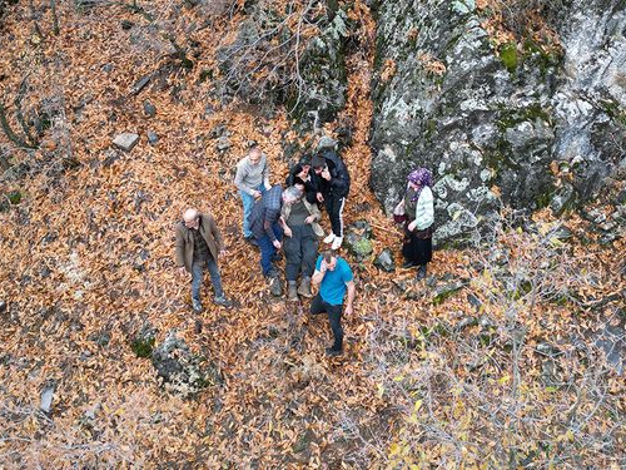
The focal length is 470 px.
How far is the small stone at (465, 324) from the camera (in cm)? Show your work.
Edge pixels: (455, 327), (478, 319)
True size ~ 36.7 cm
Size in pixels = sqrt((478 - 455)**2 + (327 - 319)**2) = 24 px
Depth = focal length * true size / size in pixels = 470 * 36.7 / 24 = 718.7 cm
